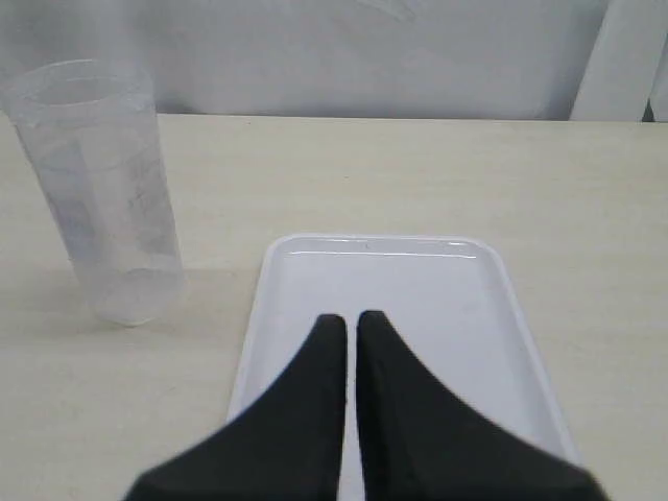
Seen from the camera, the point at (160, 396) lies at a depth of 13 in.
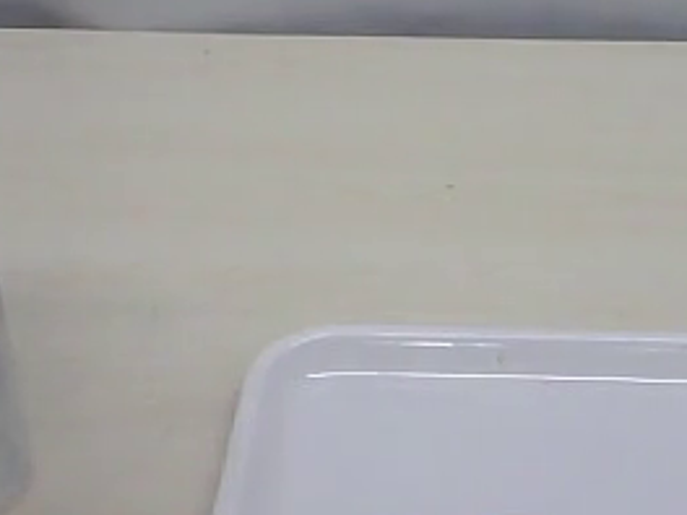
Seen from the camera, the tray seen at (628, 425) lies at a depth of 17 in.
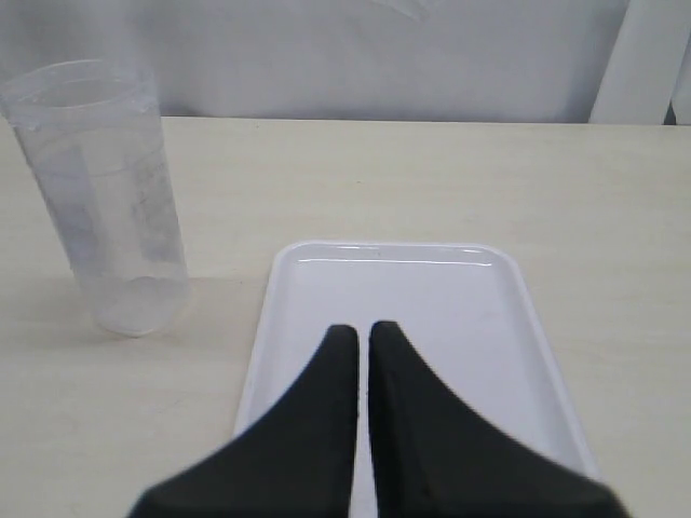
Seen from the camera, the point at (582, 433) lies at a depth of 12 in.
